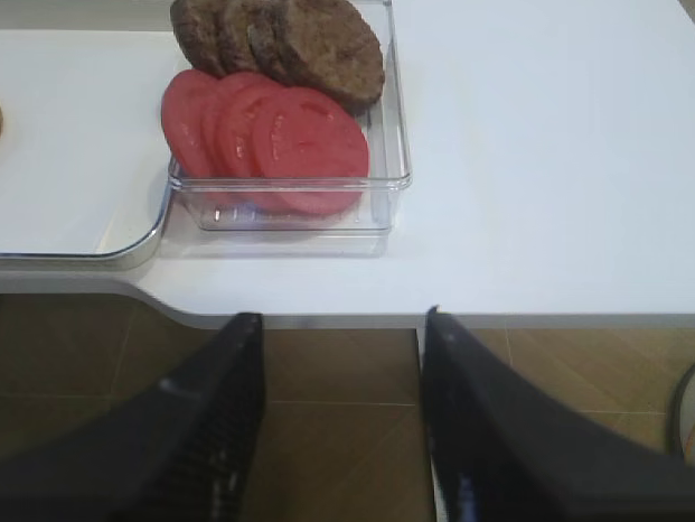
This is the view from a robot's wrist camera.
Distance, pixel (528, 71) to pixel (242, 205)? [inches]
Approx. 10.6 inches

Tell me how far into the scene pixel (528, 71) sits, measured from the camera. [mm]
Approx. 438 millimetres

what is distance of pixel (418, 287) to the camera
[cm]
Approx. 32.0 centimetres

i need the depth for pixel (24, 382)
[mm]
Approx. 1175 millimetres

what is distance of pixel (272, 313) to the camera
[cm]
Approx. 30.7 centimetres

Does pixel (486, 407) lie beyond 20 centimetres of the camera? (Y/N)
N

